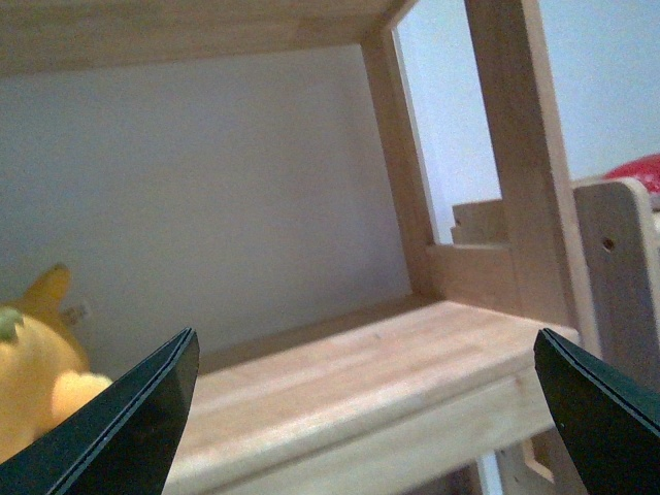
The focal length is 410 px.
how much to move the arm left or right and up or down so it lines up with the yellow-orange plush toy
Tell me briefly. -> 0.200m to the left and 0.144m down to line up with the yellow-orange plush toy.
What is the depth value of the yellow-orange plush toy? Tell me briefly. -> Maybe 0.275m.
